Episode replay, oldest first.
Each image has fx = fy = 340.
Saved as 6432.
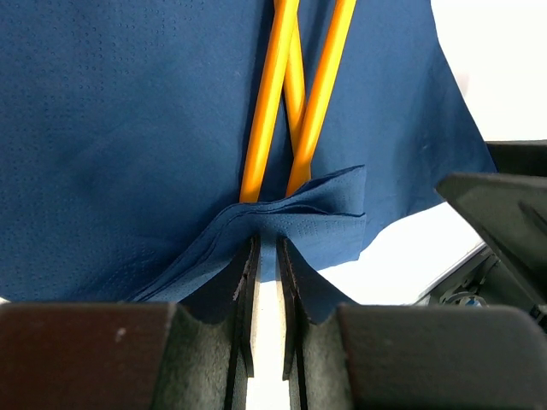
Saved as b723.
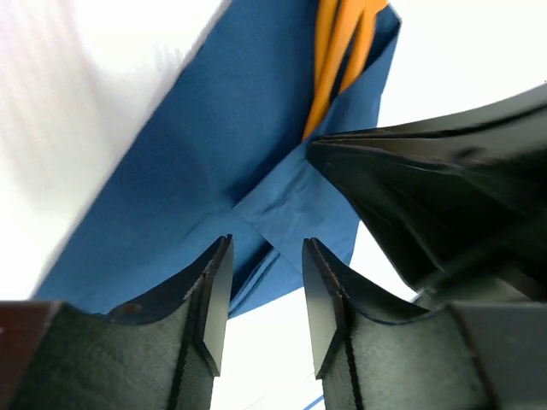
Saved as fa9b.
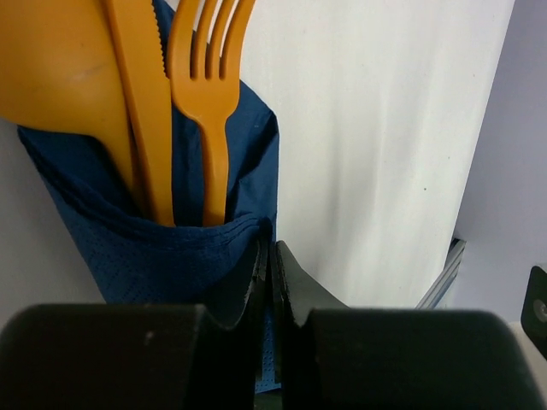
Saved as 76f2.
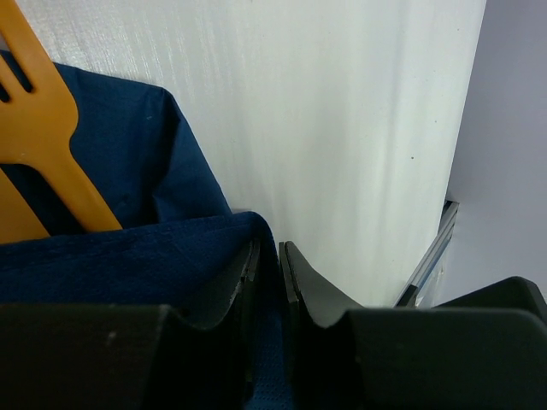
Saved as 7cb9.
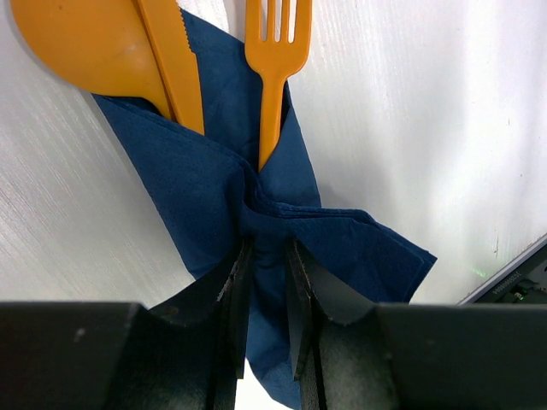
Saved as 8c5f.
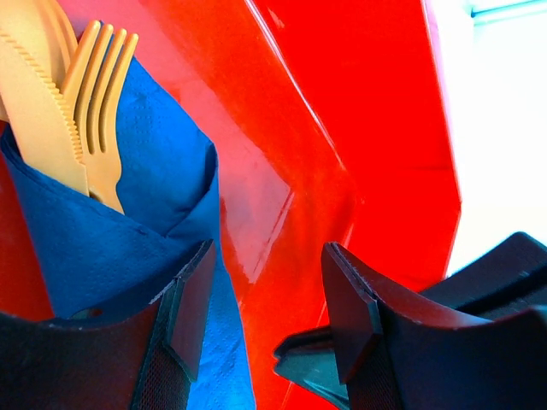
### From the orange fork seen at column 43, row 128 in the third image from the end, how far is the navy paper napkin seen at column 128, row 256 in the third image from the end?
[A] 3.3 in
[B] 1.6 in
B

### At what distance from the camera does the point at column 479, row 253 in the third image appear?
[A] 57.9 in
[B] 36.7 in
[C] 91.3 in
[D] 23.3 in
D

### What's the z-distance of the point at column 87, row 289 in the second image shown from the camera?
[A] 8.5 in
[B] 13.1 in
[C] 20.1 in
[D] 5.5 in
D

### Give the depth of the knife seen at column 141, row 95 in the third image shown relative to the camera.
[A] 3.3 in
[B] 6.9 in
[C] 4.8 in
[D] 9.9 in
A

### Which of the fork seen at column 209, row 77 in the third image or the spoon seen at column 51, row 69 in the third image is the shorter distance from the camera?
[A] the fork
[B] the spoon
B

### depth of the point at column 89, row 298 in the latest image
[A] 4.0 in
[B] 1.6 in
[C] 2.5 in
A

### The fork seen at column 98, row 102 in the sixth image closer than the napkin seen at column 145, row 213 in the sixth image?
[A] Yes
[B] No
A

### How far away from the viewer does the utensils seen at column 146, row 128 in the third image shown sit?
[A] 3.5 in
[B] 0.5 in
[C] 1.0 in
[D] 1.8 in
A

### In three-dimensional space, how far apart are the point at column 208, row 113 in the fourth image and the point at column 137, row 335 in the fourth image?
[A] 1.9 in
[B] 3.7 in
B

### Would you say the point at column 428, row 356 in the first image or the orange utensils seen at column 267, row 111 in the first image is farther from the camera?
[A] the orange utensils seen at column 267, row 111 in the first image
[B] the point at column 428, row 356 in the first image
A

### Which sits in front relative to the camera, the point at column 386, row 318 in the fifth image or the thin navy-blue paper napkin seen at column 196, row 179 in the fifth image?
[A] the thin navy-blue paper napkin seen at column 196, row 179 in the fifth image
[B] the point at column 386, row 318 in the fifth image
B

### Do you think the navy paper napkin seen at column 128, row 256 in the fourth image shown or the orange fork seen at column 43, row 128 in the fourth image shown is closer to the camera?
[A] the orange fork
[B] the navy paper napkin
A

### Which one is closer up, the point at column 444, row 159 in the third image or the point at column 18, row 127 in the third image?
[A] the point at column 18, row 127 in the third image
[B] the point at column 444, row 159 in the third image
A

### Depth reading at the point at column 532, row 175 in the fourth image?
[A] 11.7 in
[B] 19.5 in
B

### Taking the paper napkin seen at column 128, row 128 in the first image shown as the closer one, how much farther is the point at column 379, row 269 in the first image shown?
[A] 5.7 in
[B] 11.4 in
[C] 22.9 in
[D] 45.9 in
A

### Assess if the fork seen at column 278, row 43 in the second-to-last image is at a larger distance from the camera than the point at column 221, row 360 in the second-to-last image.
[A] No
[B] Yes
B

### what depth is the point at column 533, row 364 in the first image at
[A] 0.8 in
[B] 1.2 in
B

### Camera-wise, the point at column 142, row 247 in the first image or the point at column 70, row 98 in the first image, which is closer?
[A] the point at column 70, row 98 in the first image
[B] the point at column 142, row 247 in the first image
A

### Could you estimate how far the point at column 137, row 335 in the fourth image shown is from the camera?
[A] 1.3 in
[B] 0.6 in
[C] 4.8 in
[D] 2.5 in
A

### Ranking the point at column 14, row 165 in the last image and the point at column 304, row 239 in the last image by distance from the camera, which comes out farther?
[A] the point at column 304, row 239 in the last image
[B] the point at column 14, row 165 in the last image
A

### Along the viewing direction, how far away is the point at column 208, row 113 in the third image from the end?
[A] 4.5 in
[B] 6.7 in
A

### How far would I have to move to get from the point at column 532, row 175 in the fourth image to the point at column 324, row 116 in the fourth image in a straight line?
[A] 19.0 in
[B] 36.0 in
A

